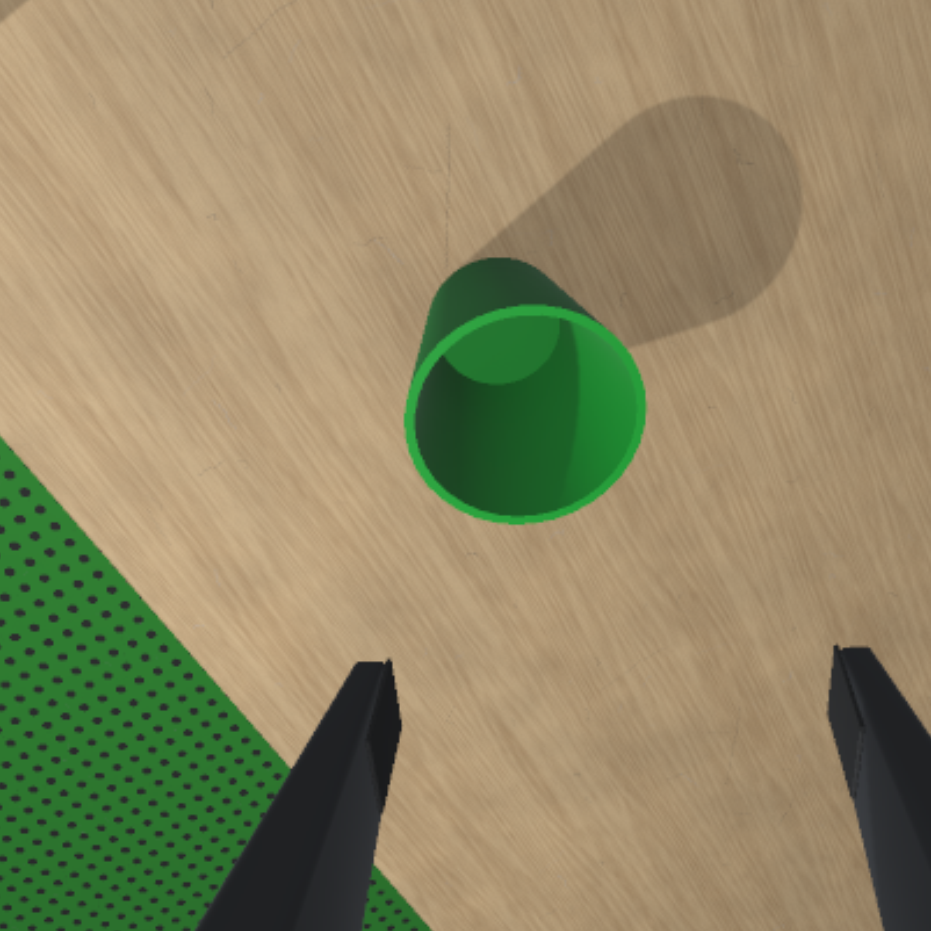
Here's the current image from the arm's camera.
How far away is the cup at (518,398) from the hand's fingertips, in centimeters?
21 centimeters.

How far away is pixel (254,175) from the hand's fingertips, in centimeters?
24 centimeters.

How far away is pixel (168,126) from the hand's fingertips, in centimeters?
25 centimeters.

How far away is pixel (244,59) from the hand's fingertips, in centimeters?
24 centimeters.

